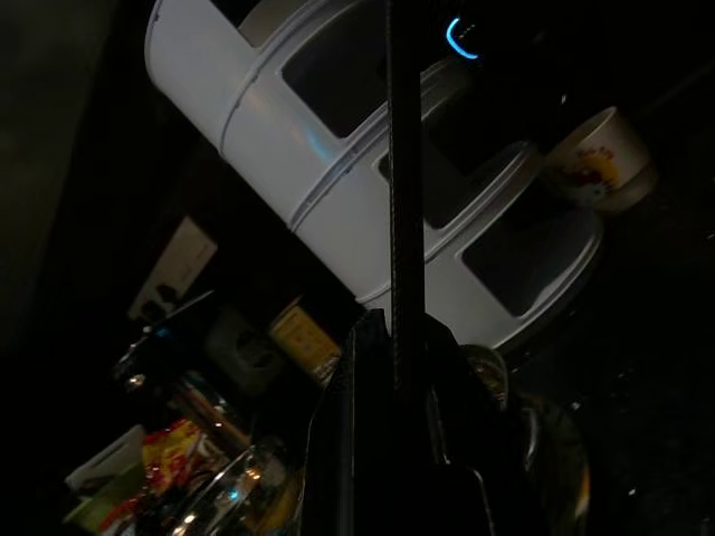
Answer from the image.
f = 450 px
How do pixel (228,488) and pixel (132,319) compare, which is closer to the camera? Pixel (228,488).
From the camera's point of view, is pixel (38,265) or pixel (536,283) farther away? Pixel (38,265).
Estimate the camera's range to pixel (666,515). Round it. 18 cm.
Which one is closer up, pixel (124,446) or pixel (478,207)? Pixel (478,207).
